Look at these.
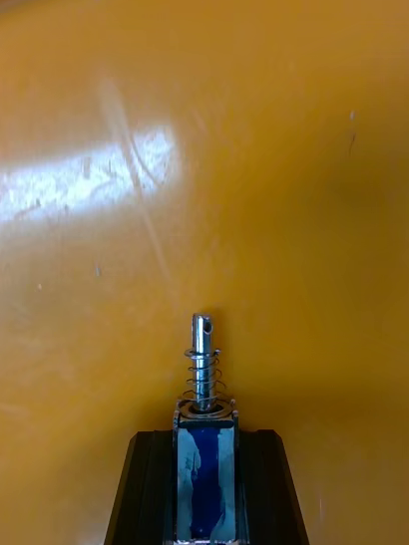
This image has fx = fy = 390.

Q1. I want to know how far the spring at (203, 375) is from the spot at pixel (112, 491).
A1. 1.8 inches.

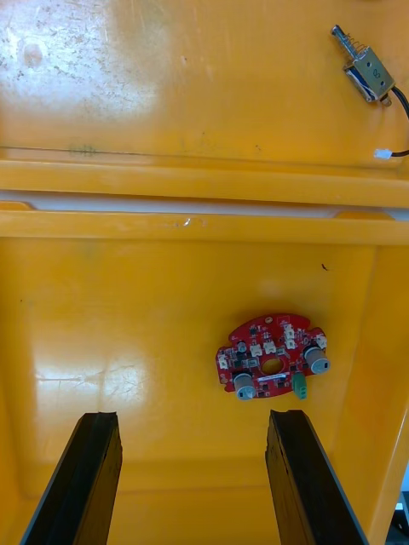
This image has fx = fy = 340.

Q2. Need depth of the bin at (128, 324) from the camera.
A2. 10.4 inches.

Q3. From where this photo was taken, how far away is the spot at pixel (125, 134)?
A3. 8.8 inches.

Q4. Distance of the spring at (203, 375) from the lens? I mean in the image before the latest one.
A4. 3.9 inches.

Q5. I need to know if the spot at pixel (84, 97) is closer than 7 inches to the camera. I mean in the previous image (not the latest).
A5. Yes.

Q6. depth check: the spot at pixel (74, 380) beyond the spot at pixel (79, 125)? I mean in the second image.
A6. Yes.

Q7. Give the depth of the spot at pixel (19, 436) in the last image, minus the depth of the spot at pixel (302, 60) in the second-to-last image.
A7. 8.0 inches.

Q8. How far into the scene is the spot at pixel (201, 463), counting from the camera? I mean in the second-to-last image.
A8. 3.6 inches.

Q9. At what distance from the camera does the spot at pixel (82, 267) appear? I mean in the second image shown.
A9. 9.7 inches.

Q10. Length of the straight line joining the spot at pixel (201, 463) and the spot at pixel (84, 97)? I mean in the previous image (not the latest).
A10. 3.6 inches.

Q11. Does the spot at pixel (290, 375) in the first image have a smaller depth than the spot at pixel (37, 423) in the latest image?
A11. Yes.

